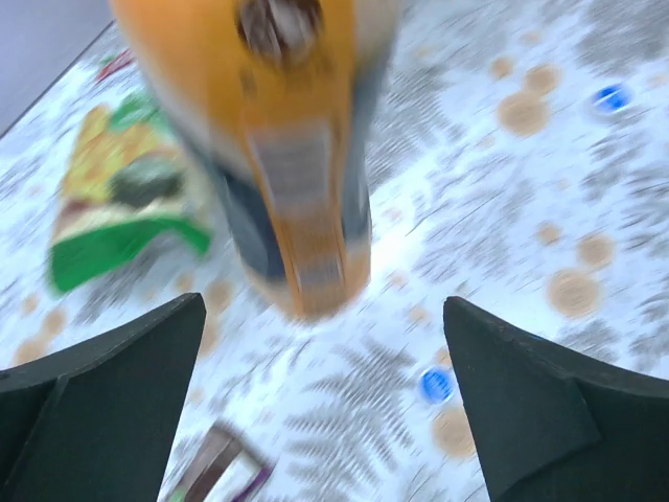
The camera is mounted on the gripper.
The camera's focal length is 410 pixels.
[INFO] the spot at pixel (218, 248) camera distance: 0.40 m
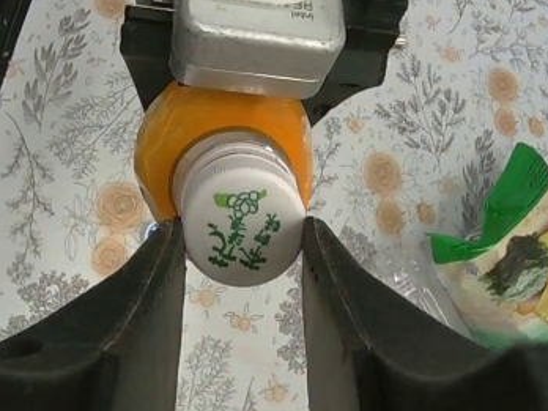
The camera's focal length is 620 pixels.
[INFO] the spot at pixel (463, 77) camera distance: 0.63 m
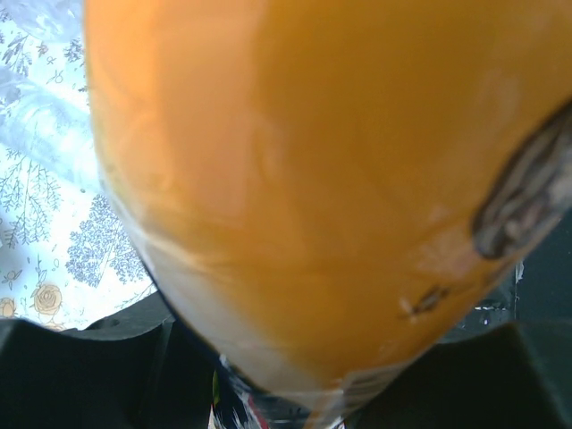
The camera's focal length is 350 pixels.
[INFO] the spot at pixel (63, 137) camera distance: 0.35 m
